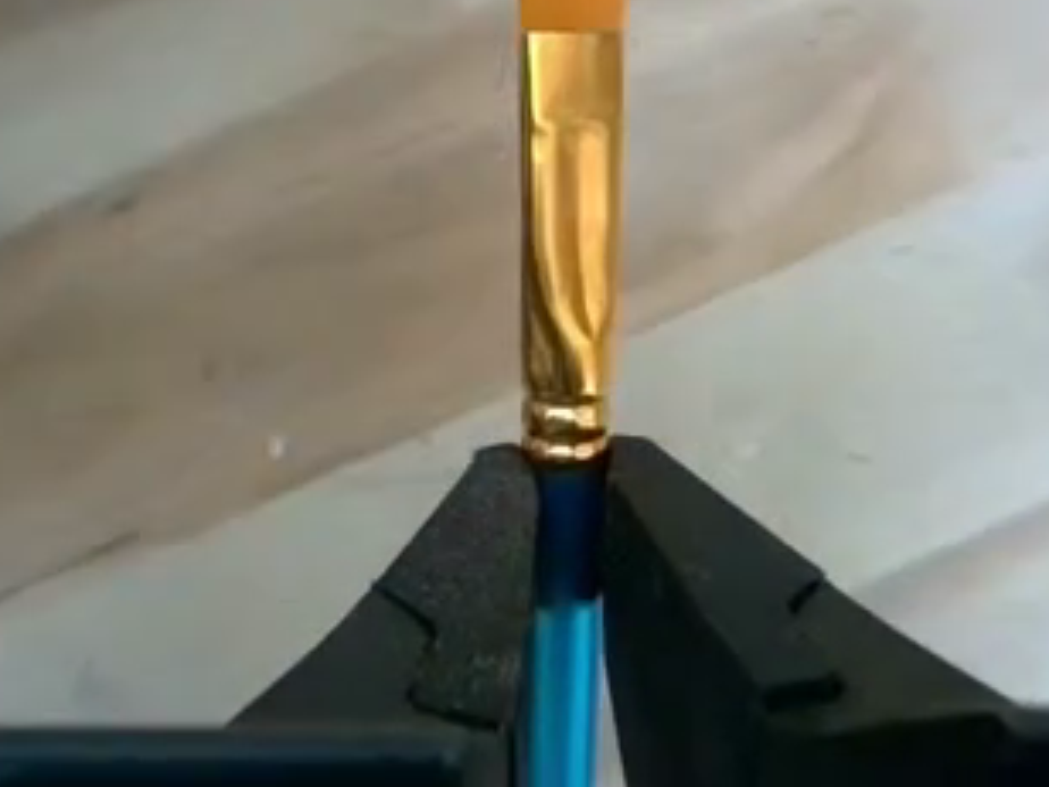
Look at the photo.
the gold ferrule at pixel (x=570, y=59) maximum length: 0.036 m
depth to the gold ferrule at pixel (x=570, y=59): 0.089 m
